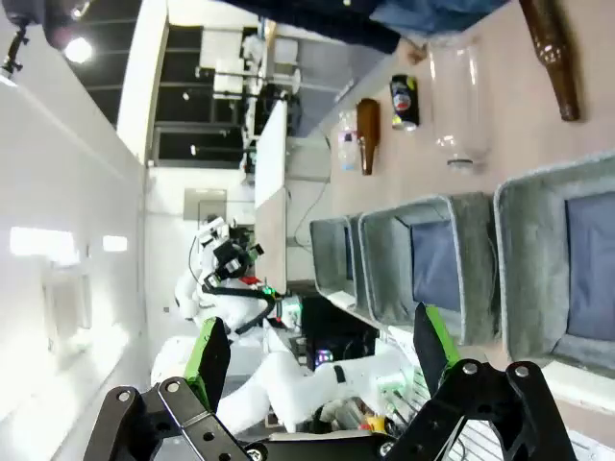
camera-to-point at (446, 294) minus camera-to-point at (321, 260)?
-0.48 metres
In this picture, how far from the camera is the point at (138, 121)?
4.41 metres
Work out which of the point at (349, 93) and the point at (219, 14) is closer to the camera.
The point at (349, 93)
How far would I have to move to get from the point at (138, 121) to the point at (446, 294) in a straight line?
5.01 metres
